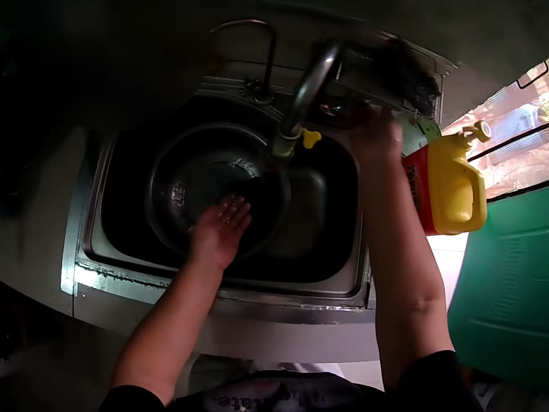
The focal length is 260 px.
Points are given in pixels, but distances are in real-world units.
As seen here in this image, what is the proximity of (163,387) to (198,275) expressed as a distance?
165 millimetres

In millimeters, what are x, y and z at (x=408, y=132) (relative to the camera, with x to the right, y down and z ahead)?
(299, -163, 514)

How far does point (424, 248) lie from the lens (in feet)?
0.920

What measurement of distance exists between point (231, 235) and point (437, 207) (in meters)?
0.323

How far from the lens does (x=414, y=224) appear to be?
294mm

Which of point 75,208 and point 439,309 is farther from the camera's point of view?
point 75,208

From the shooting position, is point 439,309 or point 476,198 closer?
point 439,309

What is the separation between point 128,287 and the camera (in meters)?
0.408

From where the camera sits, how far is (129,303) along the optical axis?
0.406m

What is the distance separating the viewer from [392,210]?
11.87 inches

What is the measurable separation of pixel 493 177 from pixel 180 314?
5.690 ft

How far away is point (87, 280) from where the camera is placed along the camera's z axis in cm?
39.5

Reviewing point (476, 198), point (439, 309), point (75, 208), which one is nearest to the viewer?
point (439, 309)

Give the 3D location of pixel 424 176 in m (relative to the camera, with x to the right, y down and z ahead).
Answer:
(0.230, -0.044, 0.354)

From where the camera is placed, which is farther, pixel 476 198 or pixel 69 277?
pixel 69 277

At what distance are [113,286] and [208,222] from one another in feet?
0.750

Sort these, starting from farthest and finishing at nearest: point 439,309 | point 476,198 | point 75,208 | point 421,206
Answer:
point 75,208 > point 421,206 > point 476,198 > point 439,309

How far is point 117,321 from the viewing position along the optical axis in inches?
15.60

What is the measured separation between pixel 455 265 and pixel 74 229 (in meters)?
1.719

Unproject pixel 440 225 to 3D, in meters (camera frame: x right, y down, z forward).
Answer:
(0.235, 0.027, 0.319)

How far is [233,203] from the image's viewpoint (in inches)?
17.83

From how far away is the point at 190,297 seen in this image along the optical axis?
12.70 inches

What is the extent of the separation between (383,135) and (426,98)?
0.099 m
